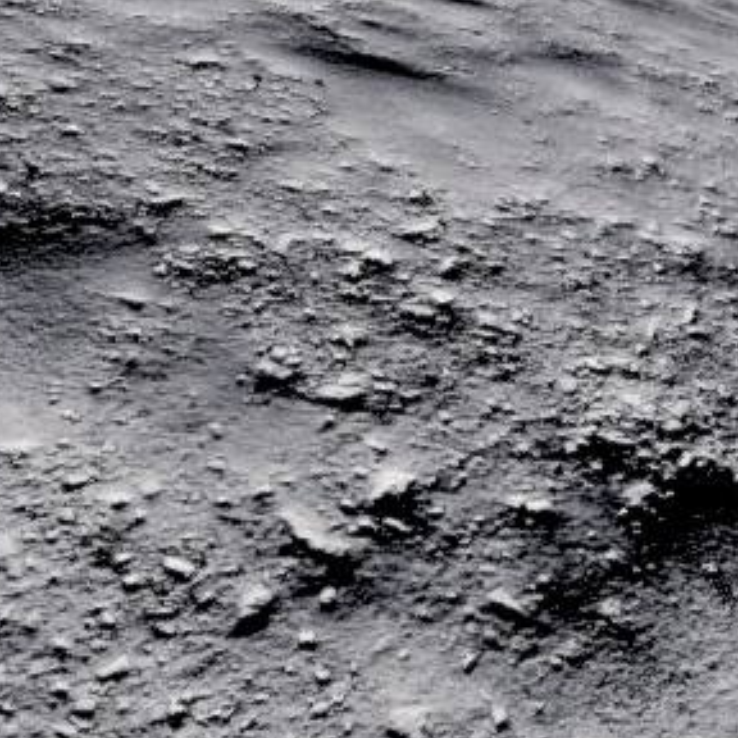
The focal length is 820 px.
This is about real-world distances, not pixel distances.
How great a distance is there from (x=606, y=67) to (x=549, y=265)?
2.94m

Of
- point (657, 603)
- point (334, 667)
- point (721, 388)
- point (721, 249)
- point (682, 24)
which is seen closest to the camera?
point (334, 667)

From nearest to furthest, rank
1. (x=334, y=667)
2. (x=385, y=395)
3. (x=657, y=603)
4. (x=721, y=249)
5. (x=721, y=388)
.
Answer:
(x=334, y=667) < (x=657, y=603) < (x=385, y=395) < (x=721, y=388) < (x=721, y=249)

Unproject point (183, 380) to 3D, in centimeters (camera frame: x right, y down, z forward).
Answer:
(-49, 1, 232)

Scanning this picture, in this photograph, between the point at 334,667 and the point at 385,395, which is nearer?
the point at 334,667

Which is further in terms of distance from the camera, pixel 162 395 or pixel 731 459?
pixel 731 459

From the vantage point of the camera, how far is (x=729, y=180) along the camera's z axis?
4245mm

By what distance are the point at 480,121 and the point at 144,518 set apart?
2.90 meters

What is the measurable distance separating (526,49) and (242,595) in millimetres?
4513

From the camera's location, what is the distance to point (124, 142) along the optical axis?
10.5 feet

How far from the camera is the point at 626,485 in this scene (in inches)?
92.0

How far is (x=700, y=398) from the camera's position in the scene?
2.71 m

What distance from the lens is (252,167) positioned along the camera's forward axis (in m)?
3.26

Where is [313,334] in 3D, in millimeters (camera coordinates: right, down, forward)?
(-158, -121, 2564)

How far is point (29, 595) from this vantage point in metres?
1.80

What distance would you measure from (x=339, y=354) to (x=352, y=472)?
17.9 inches

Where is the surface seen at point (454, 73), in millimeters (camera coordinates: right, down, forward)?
(512, -1753, 4603)

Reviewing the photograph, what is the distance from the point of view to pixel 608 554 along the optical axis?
2143 mm

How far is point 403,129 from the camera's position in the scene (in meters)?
3.84

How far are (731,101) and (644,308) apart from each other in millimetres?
3288

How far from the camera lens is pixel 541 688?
1845 mm

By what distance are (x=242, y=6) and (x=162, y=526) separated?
12.1ft

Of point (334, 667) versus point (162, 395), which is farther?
point (162, 395)
